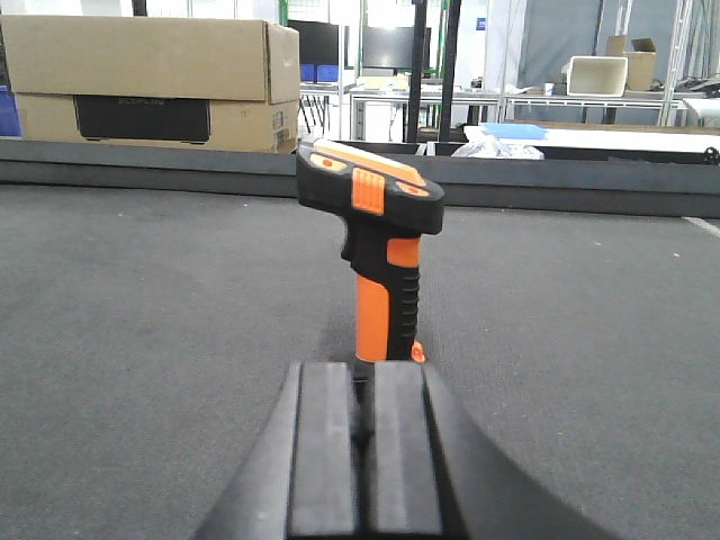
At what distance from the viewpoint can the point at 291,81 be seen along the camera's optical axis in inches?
45.40

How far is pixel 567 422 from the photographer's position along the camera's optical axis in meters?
0.393

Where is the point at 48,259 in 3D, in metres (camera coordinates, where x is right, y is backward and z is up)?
(-0.377, -0.679, -0.006)

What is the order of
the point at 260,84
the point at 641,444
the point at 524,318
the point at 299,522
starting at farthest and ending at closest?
the point at 260,84, the point at 524,318, the point at 641,444, the point at 299,522

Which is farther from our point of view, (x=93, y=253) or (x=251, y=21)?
(x=251, y=21)

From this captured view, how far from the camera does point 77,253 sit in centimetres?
70.2

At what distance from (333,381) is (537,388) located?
1.205ft

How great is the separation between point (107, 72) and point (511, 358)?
0.877m

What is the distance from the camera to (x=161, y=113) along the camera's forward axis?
1.016 m

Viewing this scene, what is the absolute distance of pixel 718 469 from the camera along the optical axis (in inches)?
13.74

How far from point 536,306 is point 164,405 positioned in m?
0.371

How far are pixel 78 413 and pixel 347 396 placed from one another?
1.193ft

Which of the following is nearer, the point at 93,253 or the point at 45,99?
the point at 93,253

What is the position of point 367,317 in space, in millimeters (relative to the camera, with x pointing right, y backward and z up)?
(5, -396, -46)

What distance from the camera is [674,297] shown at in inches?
23.95

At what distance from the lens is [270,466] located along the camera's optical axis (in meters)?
0.084

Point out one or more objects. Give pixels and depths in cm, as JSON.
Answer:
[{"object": "upright scanner gun", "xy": [376, 254], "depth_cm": 37.8}]

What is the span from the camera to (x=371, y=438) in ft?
0.292
